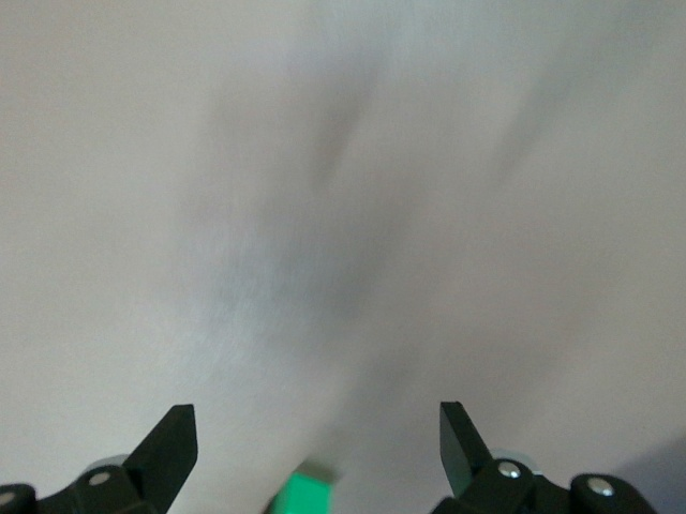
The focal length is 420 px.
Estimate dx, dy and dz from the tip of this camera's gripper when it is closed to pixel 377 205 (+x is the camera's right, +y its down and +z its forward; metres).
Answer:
(0.029, -0.090, 0.073)

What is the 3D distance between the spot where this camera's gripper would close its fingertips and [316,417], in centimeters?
15.8

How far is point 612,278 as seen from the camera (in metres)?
0.252

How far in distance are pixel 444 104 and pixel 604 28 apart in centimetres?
8.0

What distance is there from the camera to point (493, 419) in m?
0.305

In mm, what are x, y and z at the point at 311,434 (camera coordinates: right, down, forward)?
(-26, 135, 318)

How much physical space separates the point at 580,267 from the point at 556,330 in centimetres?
4.7

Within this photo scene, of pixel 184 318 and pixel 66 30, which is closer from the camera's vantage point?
pixel 66 30

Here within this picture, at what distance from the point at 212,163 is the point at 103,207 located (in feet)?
0.244

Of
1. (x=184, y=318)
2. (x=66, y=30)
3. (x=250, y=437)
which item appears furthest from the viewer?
(x=250, y=437)

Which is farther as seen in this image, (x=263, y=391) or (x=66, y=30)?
(x=263, y=391)

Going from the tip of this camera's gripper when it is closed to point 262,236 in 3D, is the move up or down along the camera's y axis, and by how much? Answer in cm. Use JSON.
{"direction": "up", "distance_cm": 7.3}

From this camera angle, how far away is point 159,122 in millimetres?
221

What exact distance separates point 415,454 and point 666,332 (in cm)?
19.5

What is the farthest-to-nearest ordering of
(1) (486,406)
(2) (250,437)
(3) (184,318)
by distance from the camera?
(2) (250,437) > (1) (486,406) > (3) (184,318)

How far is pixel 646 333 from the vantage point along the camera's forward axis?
26.8cm

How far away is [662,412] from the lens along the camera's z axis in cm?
29.7

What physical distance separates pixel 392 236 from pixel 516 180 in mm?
75

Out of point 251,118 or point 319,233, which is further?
point 319,233

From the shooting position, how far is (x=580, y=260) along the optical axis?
0.247 metres

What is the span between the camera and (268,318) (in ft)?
0.897

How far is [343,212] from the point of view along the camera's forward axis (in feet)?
0.787

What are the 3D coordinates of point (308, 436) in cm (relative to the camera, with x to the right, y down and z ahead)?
(-2.9, 13.8, 32.0)

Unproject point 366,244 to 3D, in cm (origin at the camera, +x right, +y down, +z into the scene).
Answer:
(1.2, -0.8, 24.8)

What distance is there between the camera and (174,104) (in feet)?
0.712

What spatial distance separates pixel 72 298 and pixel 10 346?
0.230ft

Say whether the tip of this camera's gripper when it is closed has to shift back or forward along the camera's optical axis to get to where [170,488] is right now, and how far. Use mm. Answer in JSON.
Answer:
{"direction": "back", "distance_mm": 37}
